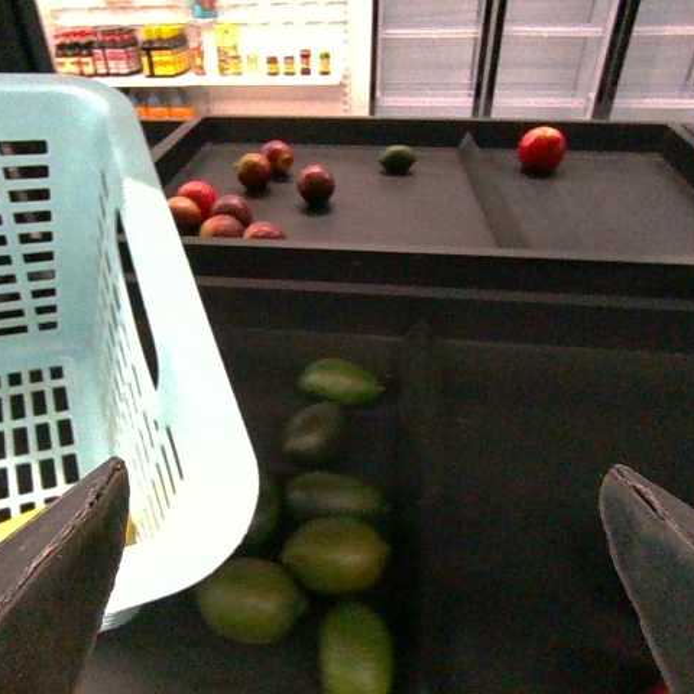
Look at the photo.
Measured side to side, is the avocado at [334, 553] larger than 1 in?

Yes

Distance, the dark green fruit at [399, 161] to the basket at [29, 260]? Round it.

~40 in

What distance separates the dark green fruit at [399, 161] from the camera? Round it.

~49 in

